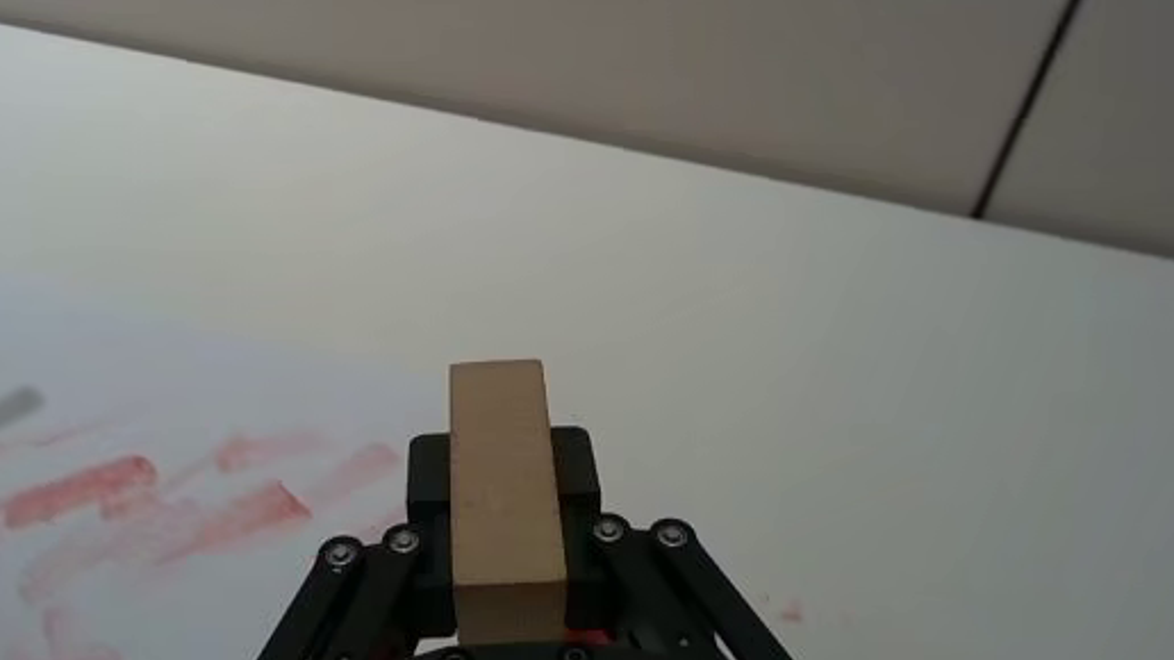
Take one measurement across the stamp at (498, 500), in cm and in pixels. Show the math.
True span ≈ 1.7 cm
Endpoints: (452, 503), (556, 498)
Apparent span = √((556 - 452)² + (503 - 498)²) = 104 px
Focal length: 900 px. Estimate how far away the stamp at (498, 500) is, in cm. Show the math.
Depth = focal length · true span / apparent span = 900 · 1.7 / 104 = 14.7 cm
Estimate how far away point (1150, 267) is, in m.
0.343
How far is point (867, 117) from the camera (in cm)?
36.8
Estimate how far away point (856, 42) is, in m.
0.353
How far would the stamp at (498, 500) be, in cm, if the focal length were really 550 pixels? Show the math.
Depth = focal length · true span / apparent span = 550 · 1.7 / 104 = 9.0 cm
